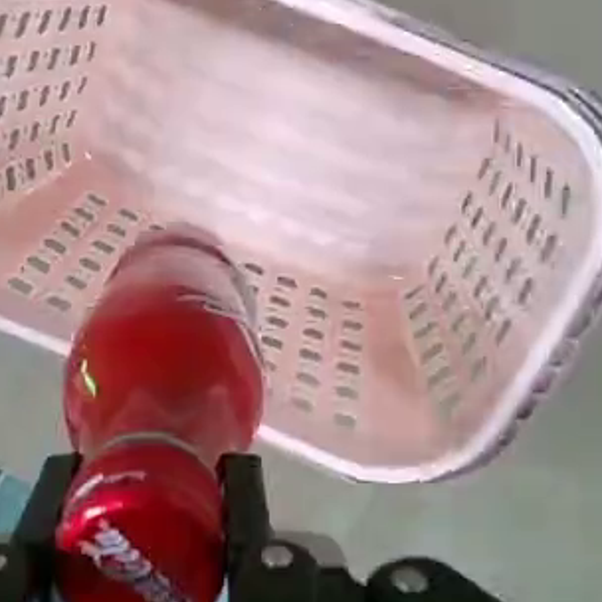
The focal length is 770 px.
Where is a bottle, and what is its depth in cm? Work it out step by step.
Position in the image: (165, 377)
Opposite edges: (68, 431), (252, 438)
Apparent size = sqrt((252 - 68)^2 + (438 - 431)^2) = 184 px
True size ≈ 4.1 cm
Distance = focal length * true size / apparent size = 770 * 4.1 / 184 = 17.2 cm
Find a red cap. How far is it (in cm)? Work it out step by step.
Position in the image: (143, 529)
Opposite edges: (58, 540), (222, 540)
Apparent size = 222 - 58 = 164 px
True size ≈ 2.5 cm
Distance = focal length * true size / apparent size = 770 * 2.5 / 164 = 11.7 cm
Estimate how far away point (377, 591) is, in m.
0.101
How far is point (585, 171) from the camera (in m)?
0.295
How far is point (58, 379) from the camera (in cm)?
59.8
